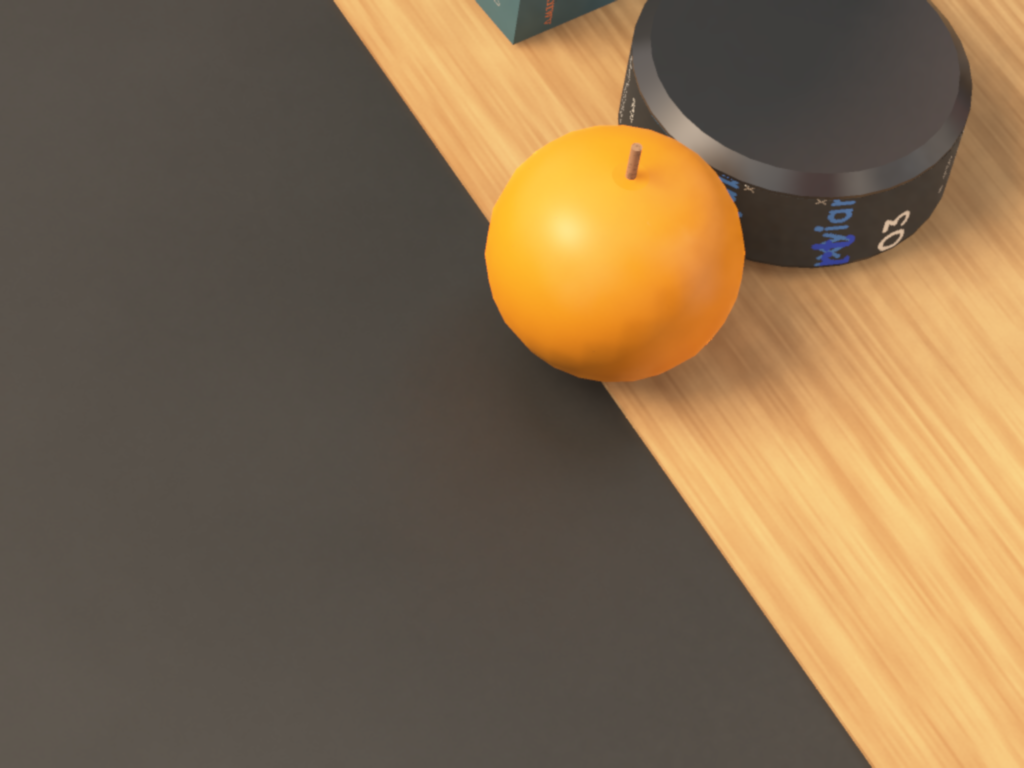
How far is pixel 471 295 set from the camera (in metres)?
0.85

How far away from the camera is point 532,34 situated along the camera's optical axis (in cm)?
89.7

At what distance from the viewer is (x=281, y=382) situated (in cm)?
82.4

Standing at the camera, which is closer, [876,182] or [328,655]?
[328,655]

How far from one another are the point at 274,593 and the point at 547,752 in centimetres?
7.3

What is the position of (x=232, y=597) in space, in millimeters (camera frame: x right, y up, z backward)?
(-63, -48, -786)

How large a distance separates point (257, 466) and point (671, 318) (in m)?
0.10

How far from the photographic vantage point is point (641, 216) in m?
0.79

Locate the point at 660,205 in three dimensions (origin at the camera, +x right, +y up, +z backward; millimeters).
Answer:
(34, 41, -796)

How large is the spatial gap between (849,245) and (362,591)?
0.506ft

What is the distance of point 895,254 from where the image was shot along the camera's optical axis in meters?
0.87

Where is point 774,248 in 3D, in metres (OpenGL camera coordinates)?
(0.064, 0.033, -0.850)

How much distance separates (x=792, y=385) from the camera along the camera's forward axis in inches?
33.01

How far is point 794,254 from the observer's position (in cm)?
85.2

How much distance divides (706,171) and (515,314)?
5.6 cm

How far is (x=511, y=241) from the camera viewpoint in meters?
0.80

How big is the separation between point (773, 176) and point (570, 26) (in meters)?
0.09

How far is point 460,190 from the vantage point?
0.87m

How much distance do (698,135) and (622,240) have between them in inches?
2.26
